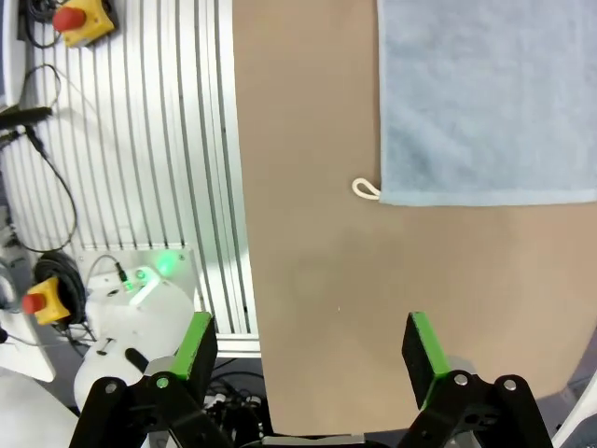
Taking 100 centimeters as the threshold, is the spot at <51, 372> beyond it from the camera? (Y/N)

N

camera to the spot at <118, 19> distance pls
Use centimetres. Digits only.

39.6

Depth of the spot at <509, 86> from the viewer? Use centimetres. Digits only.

30.3

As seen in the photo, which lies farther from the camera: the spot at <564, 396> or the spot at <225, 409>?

spot at <225, 409>

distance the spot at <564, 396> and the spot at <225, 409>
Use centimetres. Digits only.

162.0

